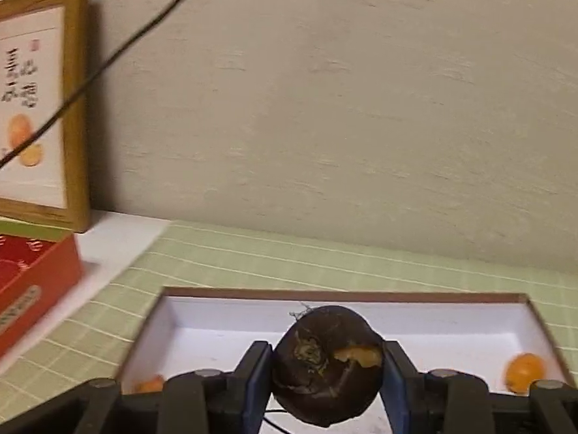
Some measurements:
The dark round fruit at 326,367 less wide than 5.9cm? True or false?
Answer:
true
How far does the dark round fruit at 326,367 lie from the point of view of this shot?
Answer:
approx. 0.138m
